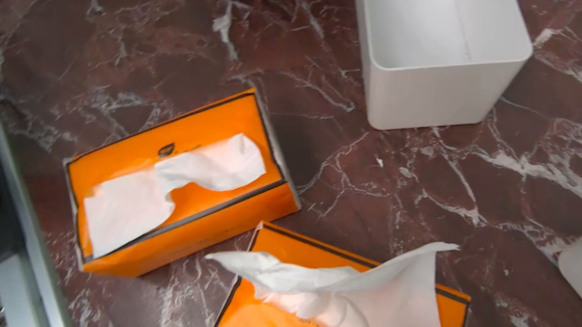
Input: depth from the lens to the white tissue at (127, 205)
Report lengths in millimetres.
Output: 244
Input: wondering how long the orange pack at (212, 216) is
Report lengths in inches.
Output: 6.0
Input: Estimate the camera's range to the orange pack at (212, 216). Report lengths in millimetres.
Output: 251
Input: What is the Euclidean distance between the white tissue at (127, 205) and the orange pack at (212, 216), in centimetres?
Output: 5.9
